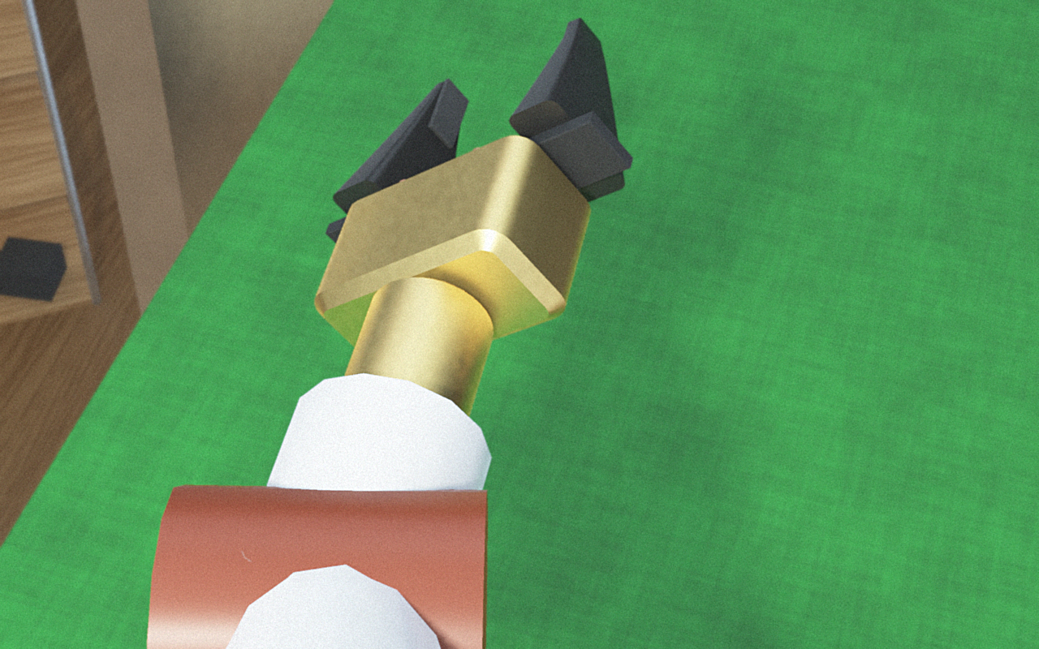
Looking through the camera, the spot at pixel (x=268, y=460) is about 97 centimetres away.
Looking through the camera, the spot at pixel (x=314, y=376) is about 101 centimetres away.
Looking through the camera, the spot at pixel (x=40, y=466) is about 212 centimetres away.
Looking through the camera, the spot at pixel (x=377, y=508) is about 52 centimetres away.
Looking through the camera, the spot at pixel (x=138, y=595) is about 91 centimetres away.
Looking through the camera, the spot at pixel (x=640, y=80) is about 118 centimetres away.
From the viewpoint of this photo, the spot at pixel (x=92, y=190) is 242 centimetres away.
